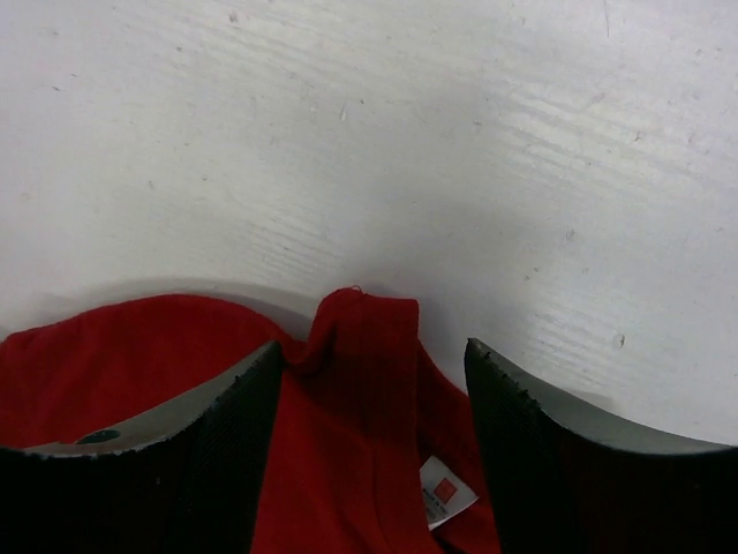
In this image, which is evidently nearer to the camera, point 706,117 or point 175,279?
point 706,117

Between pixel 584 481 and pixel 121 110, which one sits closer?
pixel 584 481

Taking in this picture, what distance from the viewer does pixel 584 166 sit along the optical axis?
0.442ft

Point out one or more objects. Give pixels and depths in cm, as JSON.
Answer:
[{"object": "small white neck label", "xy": [444, 491], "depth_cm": 16.1}]

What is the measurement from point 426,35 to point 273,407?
11.9cm

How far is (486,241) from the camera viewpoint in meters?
0.15

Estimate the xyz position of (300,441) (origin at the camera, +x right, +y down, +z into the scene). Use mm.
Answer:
(-29, 58, 167)

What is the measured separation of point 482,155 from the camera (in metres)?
0.14

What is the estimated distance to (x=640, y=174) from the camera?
133 mm

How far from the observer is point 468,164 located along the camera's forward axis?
14.0 cm

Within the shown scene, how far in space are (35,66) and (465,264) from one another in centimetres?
16.1

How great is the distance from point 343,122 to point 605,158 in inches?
3.15

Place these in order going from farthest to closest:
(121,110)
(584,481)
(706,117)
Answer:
(121,110) > (706,117) > (584,481)

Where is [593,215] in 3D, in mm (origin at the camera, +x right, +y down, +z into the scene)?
(66, -21, 139)

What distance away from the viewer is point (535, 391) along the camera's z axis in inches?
3.83

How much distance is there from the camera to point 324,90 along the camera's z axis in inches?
5.51

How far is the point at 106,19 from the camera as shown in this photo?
144mm

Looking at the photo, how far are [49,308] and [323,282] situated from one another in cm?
11.9
